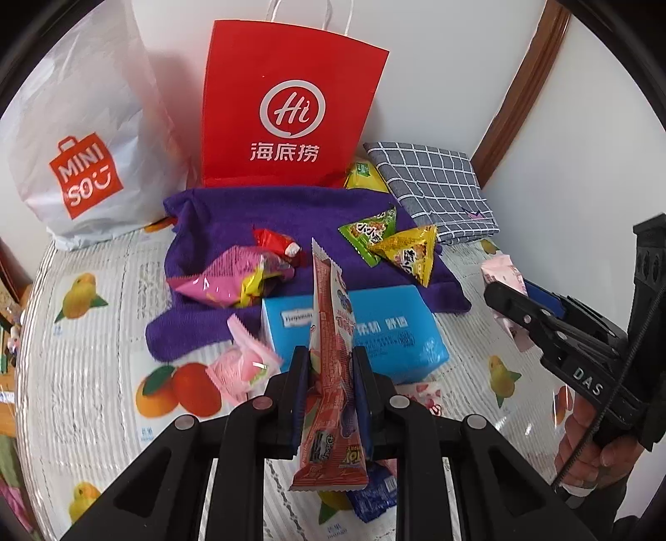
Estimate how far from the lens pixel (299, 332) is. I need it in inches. 7.4 inches from the camera.
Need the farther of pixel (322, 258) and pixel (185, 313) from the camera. Pixel (185, 313) is deeper.
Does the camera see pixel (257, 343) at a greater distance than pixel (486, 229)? no
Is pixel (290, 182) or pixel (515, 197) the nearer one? Pixel (290, 182) is nearer.
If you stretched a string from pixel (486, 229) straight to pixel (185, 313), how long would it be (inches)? That's roughly 23.2 inches.
